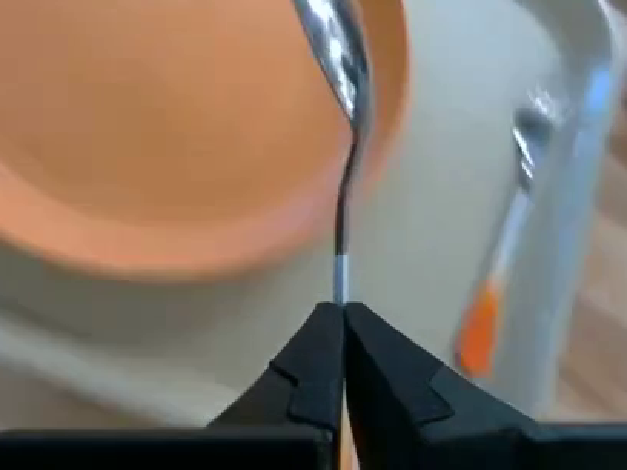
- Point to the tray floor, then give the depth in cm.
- (182, 326), 23.2 centimetres
